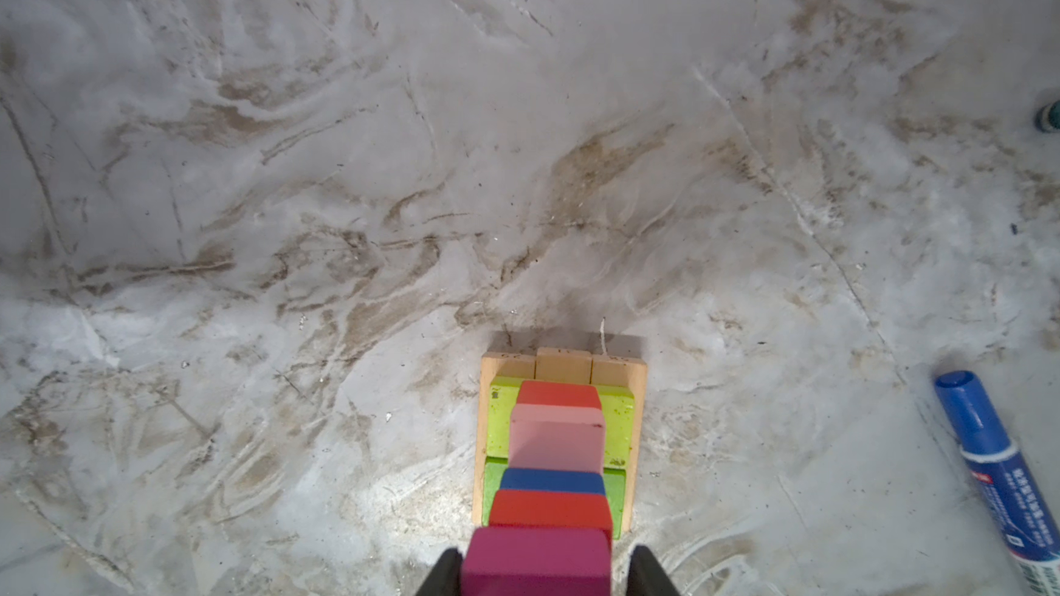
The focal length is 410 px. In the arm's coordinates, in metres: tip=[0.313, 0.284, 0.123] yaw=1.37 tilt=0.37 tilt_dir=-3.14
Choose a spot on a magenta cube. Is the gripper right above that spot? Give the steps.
Magenta cube: pixel (535, 581)
Where the gripper would land: (542, 571)
Gap right in the picture ≈ 0.000 m
Gap up in the picture ≈ 0.007 m (measured in the arm's xy plane; from this camera angle, the point appears below the landing spot)
Picture right, in the arm's axes = (cos(yaw), sin(yaw)) = (cos(1.37), sin(1.37)) = (0.199, 0.980)
Picture up, in the arm's axes = (-sin(yaw), cos(yaw)) = (-0.980, 0.199)
Move = gap right * picture right + gap up * picture up = 0.000 * (0.199, 0.980) + 0.007 * (-0.980, 0.199) = (-0.007, 0.001) m
Target = tip + move = (0.313, 0.284) + (-0.007, 0.001) = (0.306, 0.285) m
Length of the move = sqrt((-0.007)^2 + 0.001^2) = 0.007 m
Lined up (within 0.02 m)? 0.007 < 0.02, so yes
